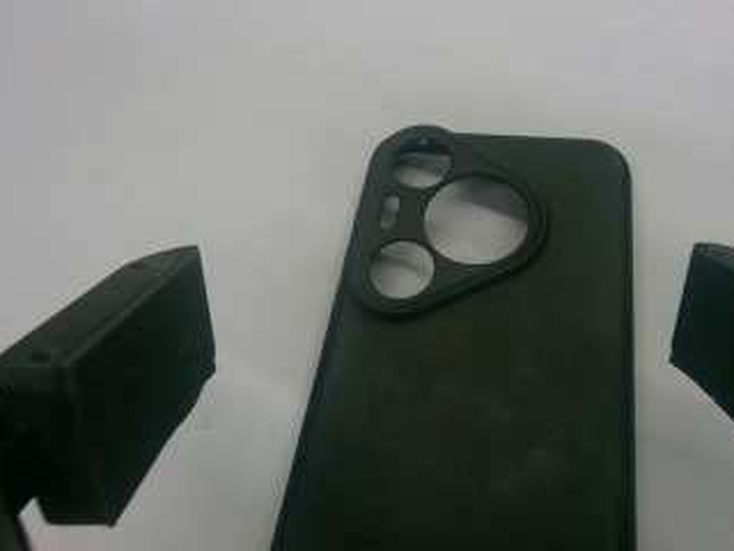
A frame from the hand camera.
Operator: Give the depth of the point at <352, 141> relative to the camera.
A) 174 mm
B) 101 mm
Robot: A
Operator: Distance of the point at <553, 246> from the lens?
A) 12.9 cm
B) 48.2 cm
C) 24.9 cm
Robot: A
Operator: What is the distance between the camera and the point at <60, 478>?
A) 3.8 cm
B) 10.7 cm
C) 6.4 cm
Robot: C
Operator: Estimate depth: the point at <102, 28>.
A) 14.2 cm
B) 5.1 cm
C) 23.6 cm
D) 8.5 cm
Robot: C
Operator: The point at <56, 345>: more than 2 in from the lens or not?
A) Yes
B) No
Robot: A
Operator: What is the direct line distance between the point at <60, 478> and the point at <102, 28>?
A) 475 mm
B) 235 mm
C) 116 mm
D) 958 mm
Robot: B
